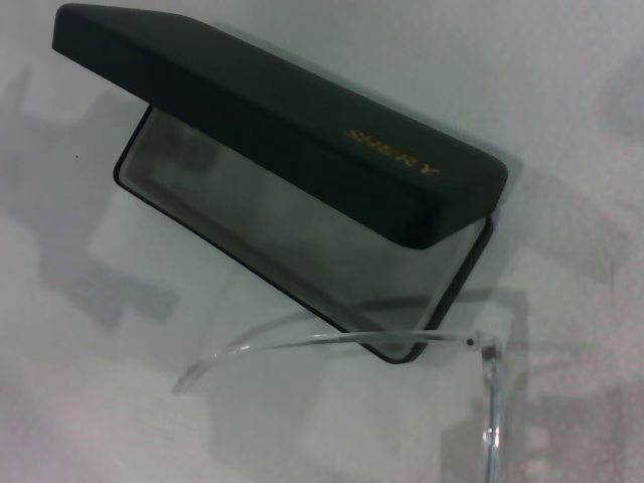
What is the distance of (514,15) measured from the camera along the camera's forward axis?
0.235 metres

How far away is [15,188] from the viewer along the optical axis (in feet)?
1.032

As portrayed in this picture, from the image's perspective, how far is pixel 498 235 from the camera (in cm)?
22.3

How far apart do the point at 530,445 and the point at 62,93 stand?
271 millimetres

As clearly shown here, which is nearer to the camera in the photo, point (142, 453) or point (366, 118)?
point (366, 118)

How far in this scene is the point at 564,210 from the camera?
0.216 meters

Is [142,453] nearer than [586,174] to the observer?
No

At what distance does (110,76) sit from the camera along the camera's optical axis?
0.214 meters

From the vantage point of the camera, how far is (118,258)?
0.286 metres

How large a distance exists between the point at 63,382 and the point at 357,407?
0.147 metres

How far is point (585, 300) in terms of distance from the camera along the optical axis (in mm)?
209

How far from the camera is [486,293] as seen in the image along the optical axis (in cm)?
22.2

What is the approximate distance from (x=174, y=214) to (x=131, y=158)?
0.039m

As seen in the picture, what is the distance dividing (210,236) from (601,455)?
171 millimetres

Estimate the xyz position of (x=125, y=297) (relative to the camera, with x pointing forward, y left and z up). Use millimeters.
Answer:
(282, 94, -25)

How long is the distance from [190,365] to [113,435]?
2.02 inches

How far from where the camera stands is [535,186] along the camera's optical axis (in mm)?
221

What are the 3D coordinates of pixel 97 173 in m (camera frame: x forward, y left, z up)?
(0.297, 0.112, 0.034)

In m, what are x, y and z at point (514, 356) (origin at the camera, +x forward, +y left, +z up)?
(0.214, -0.065, -0.040)

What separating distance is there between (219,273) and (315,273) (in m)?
0.047

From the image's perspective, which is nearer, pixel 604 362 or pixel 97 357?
pixel 604 362
